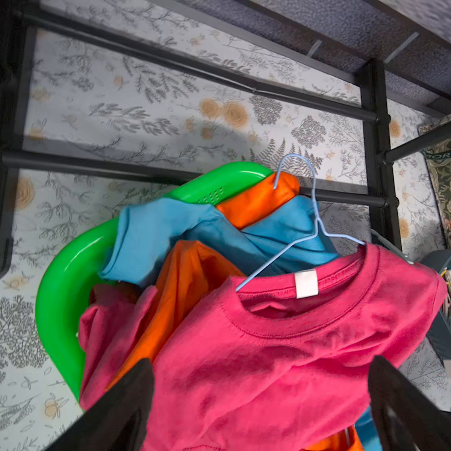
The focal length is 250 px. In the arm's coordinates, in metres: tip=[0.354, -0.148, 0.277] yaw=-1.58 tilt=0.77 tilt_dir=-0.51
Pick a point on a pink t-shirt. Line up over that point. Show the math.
Pink t-shirt: pixel (262, 362)
Going straight down, the gripper lands at: (190, 314)
Offset right in the picture ≈ 0.065 m
Offset up in the picture ≈ -0.042 m
Picture right, in the arm's axes = (cos(yaw), sin(yaw)) = (cos(-1.58), sin(-1.58)) = (-0.009, -1.000)
Picture up, in the arm's axes = (-sin(yaw), cos(yaw)) = (1.000, -0.009)
Move = offset right × picture right + offset up × picture up = 0.065 × (-0.009, -1.000) + (-0.042) × (1.000, -0.009) = (-0.043, -0.065) m
New position = tip + move = (0.354, -0.148) + (-0.043, -0.065) = (0.311, -0.213) m
Length of the move = √((-0.043)² + (-0.065)²) = 0.078 m
Lined up before moving (within 0.02 m)? 0.078 ≥ 0.02, so no
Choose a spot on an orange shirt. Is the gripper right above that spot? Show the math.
Orange shirt: pixel (255, 202)
Going straight down, the gripper lands at: (190, 314)
Offset right in the picture ≈ 0.079 m
Offset up in the picture ≈ 0.114 m
Picture right, in the arm's axes = (cos(yaw), sin(yaw)) = (cos(-1.58), sin(-1.58)) = (-0.009, -1.000)
Picture up, in the arm's axes = (-sin(yaw), cos(yaw)) = (1.000, -0.009)
Move = offset right × picture right + offset up × picture up = 0.079 × (-0.009, -1.000) + 0.114 × (1.000, -0.009) = (0.113, -0.080) m
New position = tip + move = (0.354, -0.148) + (0.113, -0.080) = (0.467, -0.228) m
Length of the move = √(0.113² + (-0.080)²) = 0.138 m
Lined up (within 0.02 m)? 0.138 ≥ 0.02, so no
